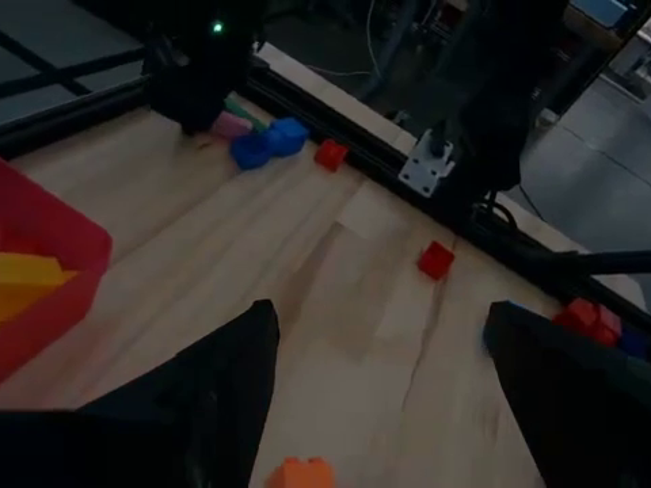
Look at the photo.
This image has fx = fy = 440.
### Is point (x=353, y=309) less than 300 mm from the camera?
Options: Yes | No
No

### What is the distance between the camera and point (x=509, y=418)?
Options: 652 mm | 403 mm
403 mm

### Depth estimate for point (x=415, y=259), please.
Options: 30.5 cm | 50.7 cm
50.7 cm

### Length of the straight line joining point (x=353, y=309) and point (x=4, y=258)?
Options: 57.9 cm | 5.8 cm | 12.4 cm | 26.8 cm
26.8 cm

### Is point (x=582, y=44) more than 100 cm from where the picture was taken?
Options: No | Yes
Yes

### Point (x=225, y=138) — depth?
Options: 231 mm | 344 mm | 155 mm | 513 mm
513 mm

